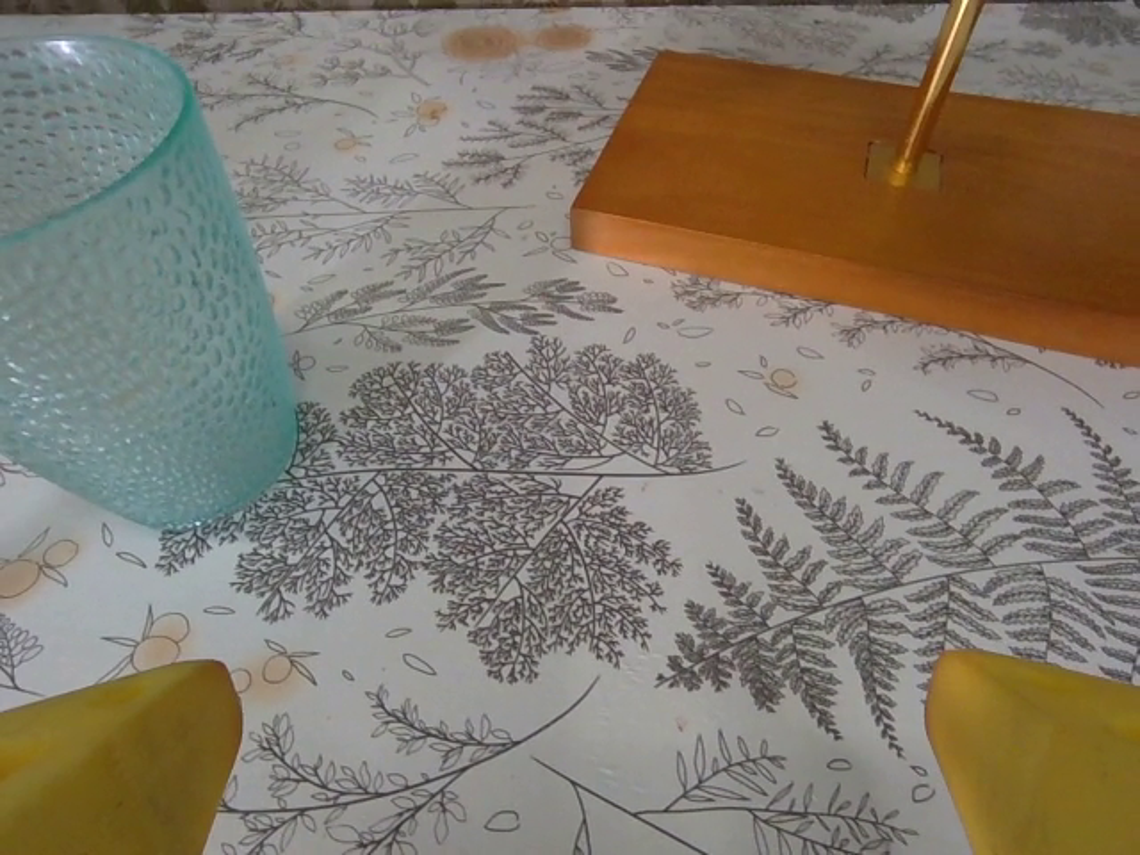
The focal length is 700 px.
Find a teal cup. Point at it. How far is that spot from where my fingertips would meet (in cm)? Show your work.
Where the fingertips would meet: pixel (584, 691), depth ≈ 9.3 cm
Teal cup: pixel (125, 284), depth ≈ 12.0 cm
Ahead = object depth - fingertip depth = 12.0 - 9.3 = 2.7 cm
Right of the fingertips ≈ -8.0 cm
Down from the fingertips ≈ -6.0 cm
Distance = √(ahead² + right² + down²) = √(2.7² + (-8.0)² + (-6.0)²) = 10.4 cm
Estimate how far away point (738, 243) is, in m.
0.228
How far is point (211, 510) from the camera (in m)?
0.178
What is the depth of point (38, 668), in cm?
16.2
